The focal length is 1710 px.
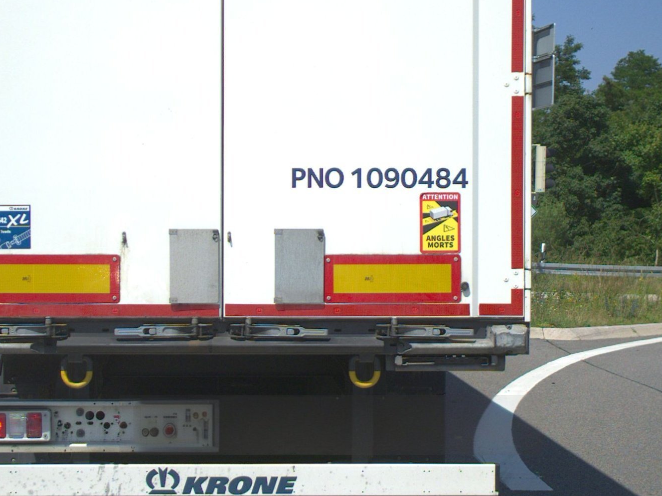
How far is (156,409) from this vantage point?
9916 millimetres

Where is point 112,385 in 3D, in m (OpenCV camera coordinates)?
(-1.11, 0.70, 8.67)

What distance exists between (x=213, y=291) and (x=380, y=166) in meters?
0.92

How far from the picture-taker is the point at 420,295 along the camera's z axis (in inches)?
275

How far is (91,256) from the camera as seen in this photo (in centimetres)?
727

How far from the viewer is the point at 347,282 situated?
6.99 meters

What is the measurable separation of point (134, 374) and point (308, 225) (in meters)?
1.99

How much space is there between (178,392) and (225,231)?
9.62 feet

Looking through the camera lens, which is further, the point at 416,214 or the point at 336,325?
the point at 416,214

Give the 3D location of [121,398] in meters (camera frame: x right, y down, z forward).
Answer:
(-1.16, 0.83, 9.48)

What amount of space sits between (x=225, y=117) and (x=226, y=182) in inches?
13.9

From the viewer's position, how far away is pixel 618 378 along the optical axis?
1820cm

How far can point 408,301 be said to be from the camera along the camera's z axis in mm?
7009

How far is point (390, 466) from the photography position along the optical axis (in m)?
9.40

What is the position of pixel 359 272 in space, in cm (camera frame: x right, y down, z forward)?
(12, 10, 699)

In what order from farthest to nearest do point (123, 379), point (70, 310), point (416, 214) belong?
point (123, 379) → point (416, 214) → point (70, 310)

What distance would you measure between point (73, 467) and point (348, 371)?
4.95ft

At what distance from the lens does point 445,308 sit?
6.99 metres

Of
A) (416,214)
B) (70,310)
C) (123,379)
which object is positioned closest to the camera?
(70,310)

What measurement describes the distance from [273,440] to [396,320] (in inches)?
31.0

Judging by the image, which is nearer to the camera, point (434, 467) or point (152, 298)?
point (152, 298)

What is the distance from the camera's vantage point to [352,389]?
9.43 m
